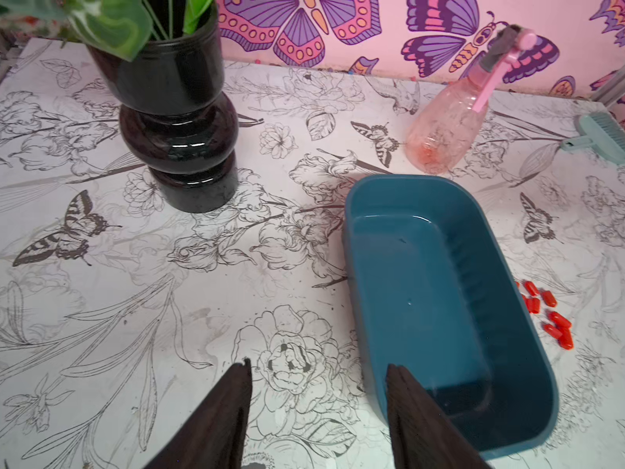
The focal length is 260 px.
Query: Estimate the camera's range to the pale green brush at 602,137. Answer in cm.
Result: 49.7cm
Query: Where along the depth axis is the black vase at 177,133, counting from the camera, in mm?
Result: 221mm
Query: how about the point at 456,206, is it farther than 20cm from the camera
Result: yep
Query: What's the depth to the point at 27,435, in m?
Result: 0.205m
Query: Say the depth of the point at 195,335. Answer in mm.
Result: 251mm
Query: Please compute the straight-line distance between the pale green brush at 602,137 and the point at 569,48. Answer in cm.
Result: 17.8cm
